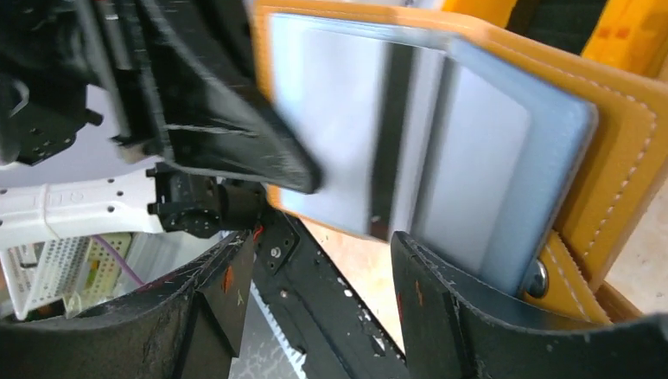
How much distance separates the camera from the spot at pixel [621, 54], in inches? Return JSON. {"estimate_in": 8.3}
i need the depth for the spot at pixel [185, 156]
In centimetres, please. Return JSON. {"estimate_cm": 18.8}
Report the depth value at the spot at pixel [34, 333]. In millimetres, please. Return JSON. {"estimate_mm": 41}
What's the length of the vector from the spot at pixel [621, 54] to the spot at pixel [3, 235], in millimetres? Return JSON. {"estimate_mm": 532}
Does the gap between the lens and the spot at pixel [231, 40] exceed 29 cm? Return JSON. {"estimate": false}
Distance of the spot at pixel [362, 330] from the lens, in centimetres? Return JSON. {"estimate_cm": 39.4}
